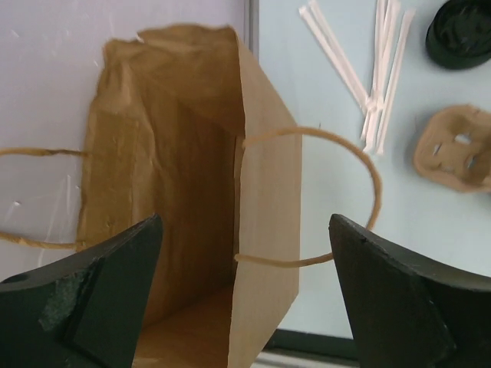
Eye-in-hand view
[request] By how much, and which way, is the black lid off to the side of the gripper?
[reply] 10.9 inches to the right
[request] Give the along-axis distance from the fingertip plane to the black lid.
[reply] 12.5 inches
